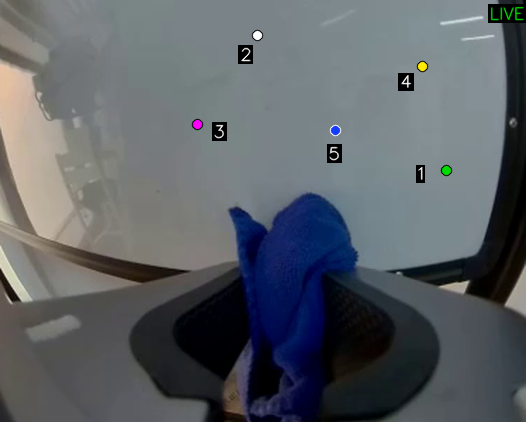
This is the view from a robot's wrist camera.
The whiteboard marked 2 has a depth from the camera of 69 mm.
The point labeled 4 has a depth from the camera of 60 mm.
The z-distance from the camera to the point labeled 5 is 83 mm.
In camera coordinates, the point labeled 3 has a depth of 94 mm.
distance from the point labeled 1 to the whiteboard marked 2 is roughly 110 mm
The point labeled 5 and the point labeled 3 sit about 64 mm from each other.
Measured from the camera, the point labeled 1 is 81 mm away.
